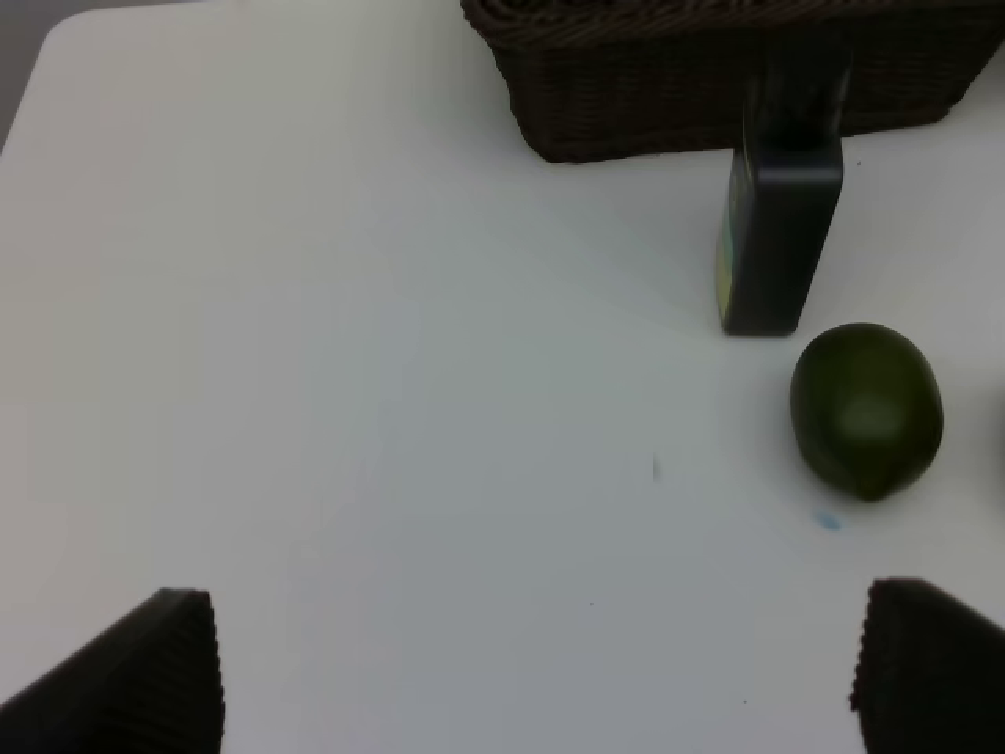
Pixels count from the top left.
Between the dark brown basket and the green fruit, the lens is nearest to the green fruit.
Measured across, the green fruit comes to 5.8 cm.
